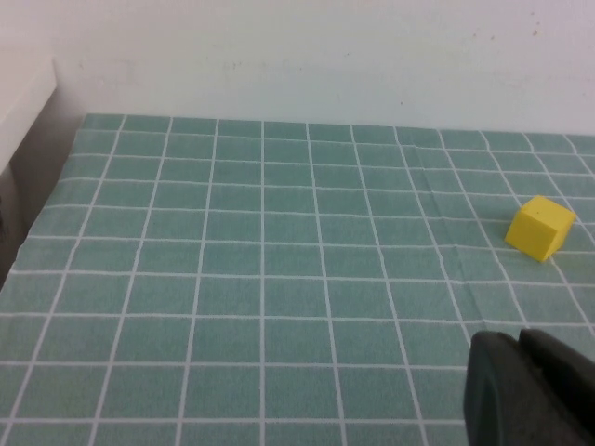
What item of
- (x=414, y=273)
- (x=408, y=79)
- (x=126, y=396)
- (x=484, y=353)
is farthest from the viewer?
(x=408, y=79)

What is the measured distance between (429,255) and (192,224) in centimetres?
20.0

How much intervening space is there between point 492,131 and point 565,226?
0.741 ft

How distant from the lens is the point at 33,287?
40.4cm

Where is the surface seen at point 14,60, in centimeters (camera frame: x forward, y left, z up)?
(54.7, 27.4, 16.3)

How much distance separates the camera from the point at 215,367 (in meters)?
0.363

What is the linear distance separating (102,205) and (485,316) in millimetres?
324

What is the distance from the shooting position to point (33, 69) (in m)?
0.538

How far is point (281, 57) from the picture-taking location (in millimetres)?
588

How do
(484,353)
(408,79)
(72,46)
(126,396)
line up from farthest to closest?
(408,79) → (72,46) → (126,396) → (484,353)

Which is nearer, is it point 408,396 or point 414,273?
point 408,396

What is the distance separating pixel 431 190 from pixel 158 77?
0.304 metres

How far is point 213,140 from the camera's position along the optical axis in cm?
58.6

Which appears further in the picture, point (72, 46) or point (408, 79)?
point (408, 79)

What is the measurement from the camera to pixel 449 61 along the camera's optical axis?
23.82 inches

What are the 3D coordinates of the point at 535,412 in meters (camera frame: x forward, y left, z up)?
(0.082, -0.034, -0.026)

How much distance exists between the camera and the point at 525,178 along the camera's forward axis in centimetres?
58.2

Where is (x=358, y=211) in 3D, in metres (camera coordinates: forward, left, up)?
(0.512, -0.053, 0.017)

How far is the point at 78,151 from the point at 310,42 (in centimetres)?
25.4

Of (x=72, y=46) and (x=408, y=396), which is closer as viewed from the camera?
(x=408, y=396)

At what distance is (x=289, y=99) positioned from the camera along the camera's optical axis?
24.36 inches

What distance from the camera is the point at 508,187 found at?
0.566 meters

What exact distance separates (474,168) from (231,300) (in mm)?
313
